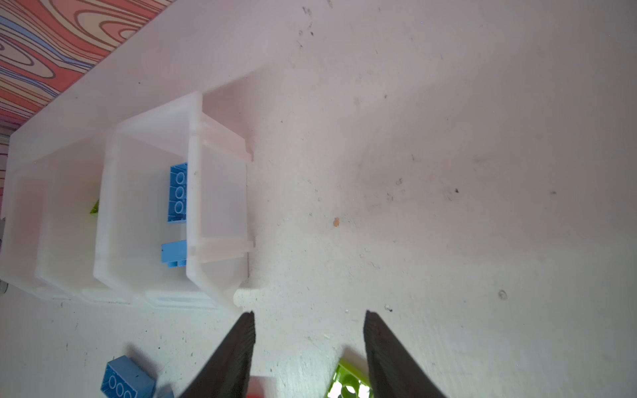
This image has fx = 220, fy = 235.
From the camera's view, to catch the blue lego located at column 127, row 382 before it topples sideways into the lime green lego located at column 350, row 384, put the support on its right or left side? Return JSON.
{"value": "right"}
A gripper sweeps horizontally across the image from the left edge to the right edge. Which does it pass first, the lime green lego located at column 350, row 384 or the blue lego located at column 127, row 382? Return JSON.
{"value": "the blue lego"}
